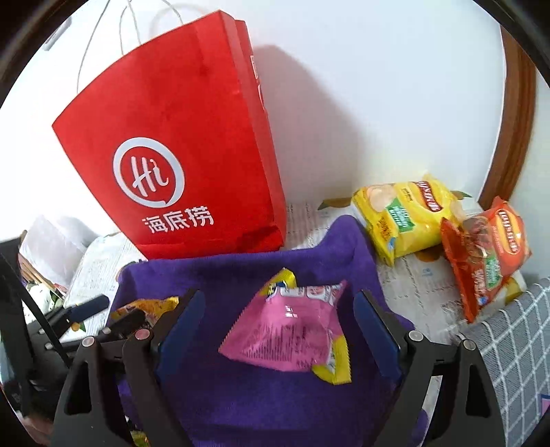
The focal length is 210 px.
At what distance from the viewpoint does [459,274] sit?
0.175 m

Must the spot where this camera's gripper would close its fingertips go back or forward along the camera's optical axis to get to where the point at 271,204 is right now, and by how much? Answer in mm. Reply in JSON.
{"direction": "forward", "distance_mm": 81}

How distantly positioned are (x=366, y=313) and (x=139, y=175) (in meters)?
0.218

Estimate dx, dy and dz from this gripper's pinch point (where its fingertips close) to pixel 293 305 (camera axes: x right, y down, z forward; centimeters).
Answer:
(1.1, 2.2, 3.6)

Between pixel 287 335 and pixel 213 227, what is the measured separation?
137 millimetres

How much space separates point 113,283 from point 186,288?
0.608 feet

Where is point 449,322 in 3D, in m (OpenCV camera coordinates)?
(0.192, 0.100, 0.164)

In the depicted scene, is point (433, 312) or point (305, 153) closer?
point (433, 312)

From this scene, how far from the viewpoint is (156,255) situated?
270 millimetres

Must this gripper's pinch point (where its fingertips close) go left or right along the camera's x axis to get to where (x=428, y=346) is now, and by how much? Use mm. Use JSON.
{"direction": "right", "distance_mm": 57}

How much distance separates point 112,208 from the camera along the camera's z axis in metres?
0.202

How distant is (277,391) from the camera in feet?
0.521

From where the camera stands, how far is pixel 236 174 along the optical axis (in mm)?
178

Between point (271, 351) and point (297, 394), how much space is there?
2.18 inches

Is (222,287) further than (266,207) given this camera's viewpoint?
Yes

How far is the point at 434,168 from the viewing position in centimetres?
29.1

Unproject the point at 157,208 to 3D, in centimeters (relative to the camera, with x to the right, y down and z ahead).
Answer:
(-13.3, -2.8, 20.2)

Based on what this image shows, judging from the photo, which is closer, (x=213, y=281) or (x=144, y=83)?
(x=144, y=83)

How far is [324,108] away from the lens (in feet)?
0.783

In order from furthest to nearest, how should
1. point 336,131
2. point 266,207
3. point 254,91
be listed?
1. point 336,131
2. point 266,207
3. point 254,91

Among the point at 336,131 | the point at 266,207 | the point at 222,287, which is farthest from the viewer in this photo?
the point at 336,131

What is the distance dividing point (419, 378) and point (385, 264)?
0.211m

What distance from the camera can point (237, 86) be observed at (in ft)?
0.400

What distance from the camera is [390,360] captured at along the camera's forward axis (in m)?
0.063

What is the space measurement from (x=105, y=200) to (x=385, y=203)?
34.2 cm

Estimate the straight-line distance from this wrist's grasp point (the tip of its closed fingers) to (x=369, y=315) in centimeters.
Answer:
5.8

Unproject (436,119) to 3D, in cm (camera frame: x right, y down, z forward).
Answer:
(24.8, -18.1, 22.7)
